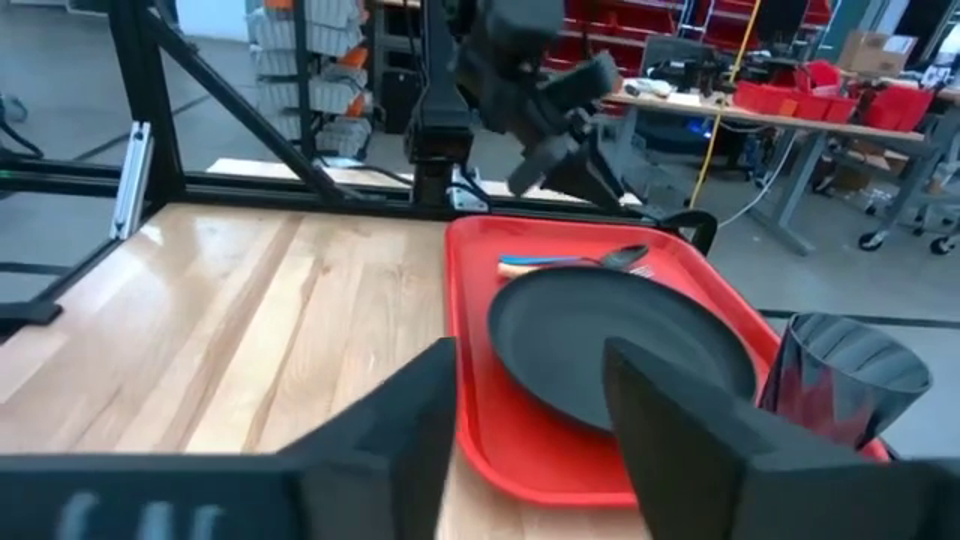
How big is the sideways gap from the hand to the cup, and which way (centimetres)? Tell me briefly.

22.4 cm to the right, approximately.

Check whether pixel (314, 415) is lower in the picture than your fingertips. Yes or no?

Yes.

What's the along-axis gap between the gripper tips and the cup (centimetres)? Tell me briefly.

The cup: 16.8 cm.

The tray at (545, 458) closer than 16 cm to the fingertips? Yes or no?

no

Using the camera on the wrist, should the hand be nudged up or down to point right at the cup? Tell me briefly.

Down from the camera's view.

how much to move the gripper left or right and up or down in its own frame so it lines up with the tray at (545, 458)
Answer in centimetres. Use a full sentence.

Move the gripper 3.6 cm to the right and 19.7 cm down.

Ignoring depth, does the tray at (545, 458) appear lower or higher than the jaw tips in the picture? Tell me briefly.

In the picture, the tray at (545, 458) appears lower than the jaw tips.

